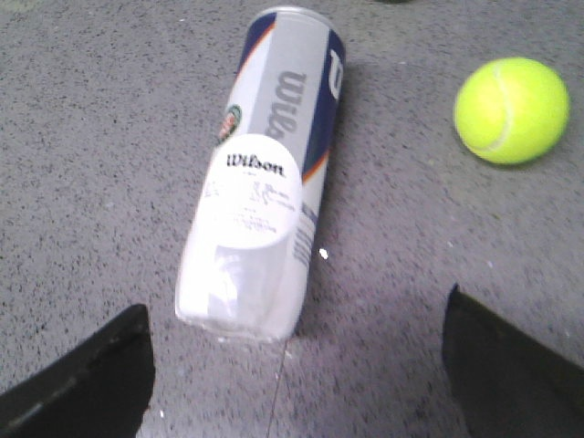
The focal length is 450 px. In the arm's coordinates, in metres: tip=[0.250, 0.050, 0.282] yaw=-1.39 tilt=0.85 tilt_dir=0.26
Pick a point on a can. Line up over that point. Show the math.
Can: pixel (248, 248)
Spot straight below the gripper: (326, 397)
Gap right in the image ≈ -0.034 m
Gap up in the image ≈ 0.067 m
Image right, in the arm's axes = (cos(yaw), sin(yaw)) = (cos(-1.39), sin(-1.39)) = (0.180, -0.984)
Image up, in the arm's axes = (-sin(yaw), cos(yaw)) = (0.984, 0.180)
Move = gap right × image right + gap up × image up = -0.034 × (0.180, -0.984) + 0.067 × (0.984, 0.180) = (0.060, 0.046) m
Goal = tip + move = (0.250, 0.050) + (0.060, 0.046) = (0.310, 0.096) m
Distance to move = √(0.060² + 0.046²) = 0.076 m
Lined up before the move (within 0.02 m)? 0.076 ≥ 0.02, so no
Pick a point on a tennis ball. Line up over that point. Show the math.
Tennis ball: pixel (512, 107)
Spot straight below the gripper: (326, 397)
Gap right in the image ≈ 0.123 m
Gap up in the image ≈ 0.154 m
Image right, in the arm's axes = (cos(yaw), sin(yaw)) = (cos(-1.39), sin(-1.39)) = (0.180, -0.984)
Image up, in the arm's axes = (-sin(yaw), cos(yaw)) = (0.984, 0.180)
Move = gap right × image right + gap up × image up = 0.123 × (0.180, -0.984) + 0.154 × (0.984, 0.180) = (0.174, -0.093) m
Goal = tip + move = (0.250, 0.050) + (0.174, -0.093) = (0.424, -0.043) m
Distance to move = √(0.174² + (-0.093)²) = 0.197 m
Lined up before the move (within 0.02 m)? 0.197 ≥ 0.02, so no
